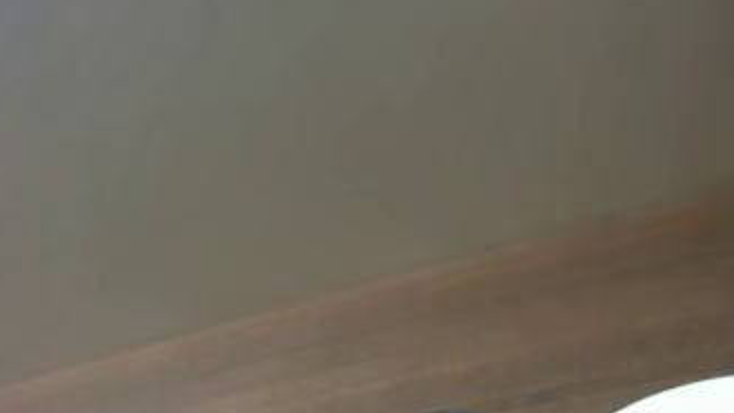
Tell me the distance between the camera and the spot at x=185, y=340. (Unit: centimeters)
The depth is 66.9cm.
Tell me the distance between the camera and the spot at x=708, y=367. (Unit: centimeters)
The depth is 36.9cm.
Tell me the distance between the camera and the spot at x=203, y=158. (Unit: centimeters)
The depth is 62.1cm.
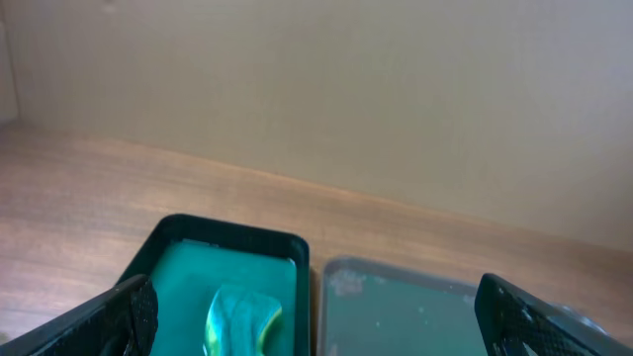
Tell me the distance between the camera and the spot at x=206, y=17. (Unit: centimeters)
The depth is 51.3cm.
Tell me the distance between the camera and the spot at x=220, y=107. (Unit: centimeters)
The depth is 58.1cm.
Tell me the distance between the camera and the spot at x=537, y=317. (Unit: centimeters)
The depth is 7.0cm.
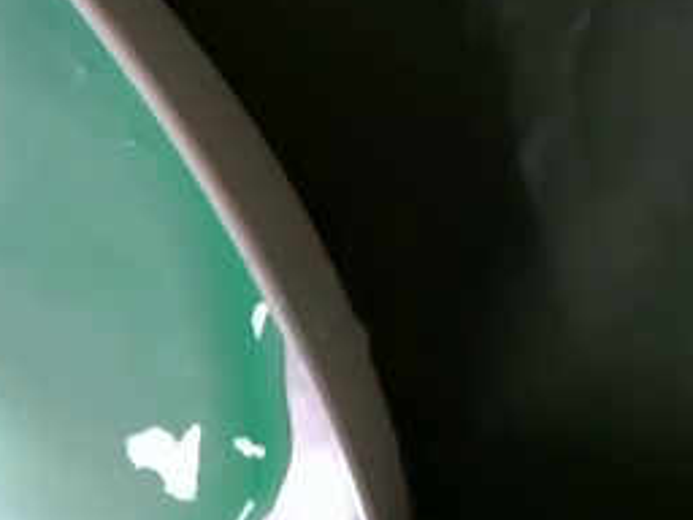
Tell me the distance between the camera and the spot at x=388, y=193. (Unit: centimeters)
The depth is 8.7cm.
Tell me the distance between the camera and the spot at x=82, y=372. (Unit: centimeters)
The depth is 11.9cm.
Tell me the distance between the camera and the spot at x=618, y=236. (Unit: centimeters)
The depth is 7.5cm.
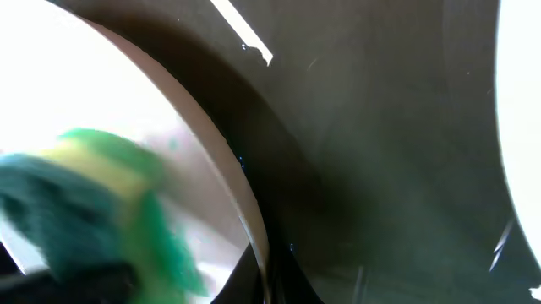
Tell me the distance between the camera and the spot at x=109, y=188. (Unit: centimeters)
The depth is 9.7cm.
Tell me the distance between the camera and the spot at x=64, y=203. (Unit: centimeters)
The depth is 9.1cm.
Tell me the distance between the camera and the spot at x=23, y=208. (Unit: centimeters)
The depth is 9.2cm.
